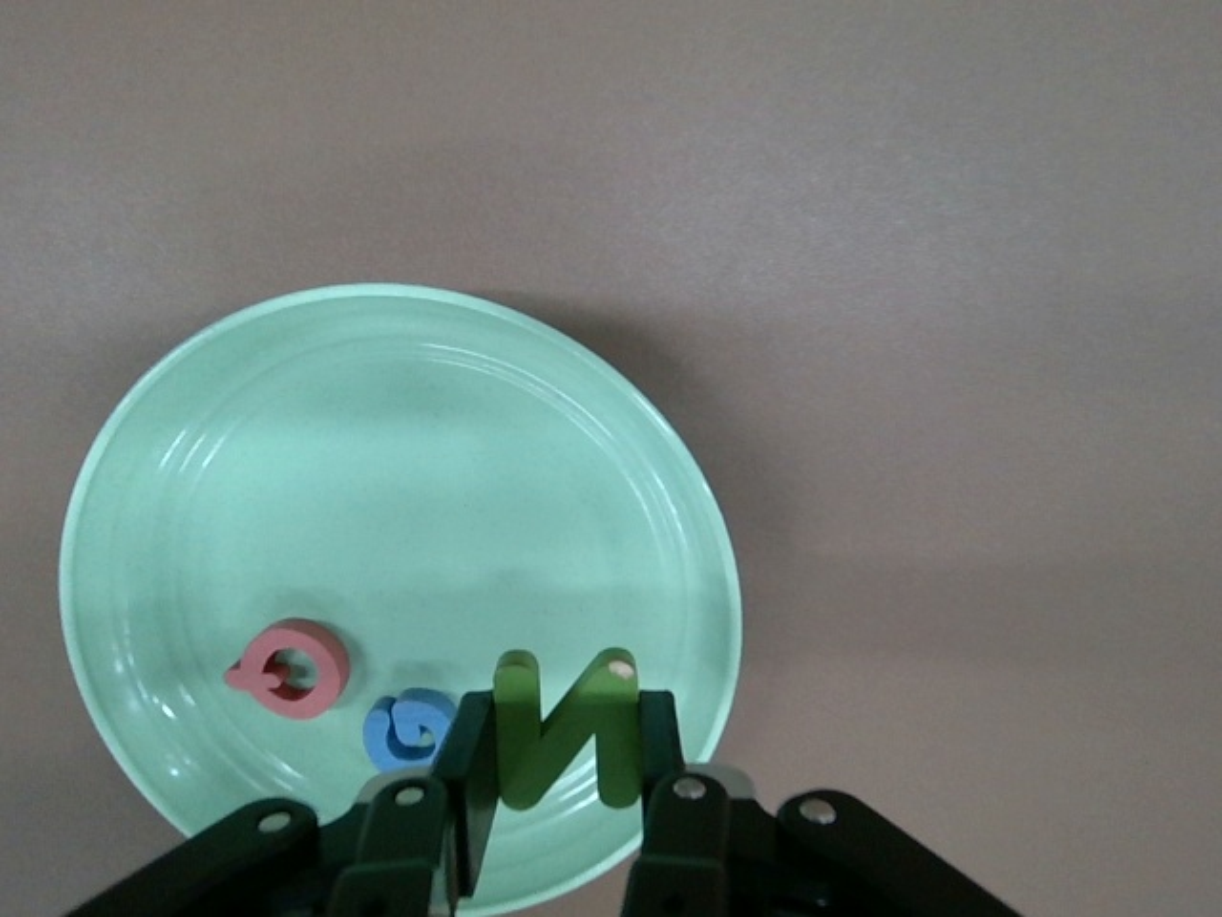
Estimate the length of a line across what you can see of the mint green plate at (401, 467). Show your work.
True span ≈ 18.9 cm
Edges: (62, 596), (708, 491)
Span in the image = sqrt((708 - 62)^2 + (596 - 491)^2) = 654 px
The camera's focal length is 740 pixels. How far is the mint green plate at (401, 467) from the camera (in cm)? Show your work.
Distance = focal length * true span / span in the image = 740 * 18.9 / 654 = 21.4 cm
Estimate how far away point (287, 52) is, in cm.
20.6
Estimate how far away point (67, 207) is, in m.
0.22
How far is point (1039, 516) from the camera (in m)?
0.23
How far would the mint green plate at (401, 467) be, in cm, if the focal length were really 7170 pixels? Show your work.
Distance = focal length * true span / span in the image = 7170 * 18.9 / 654 = 207.2 cm
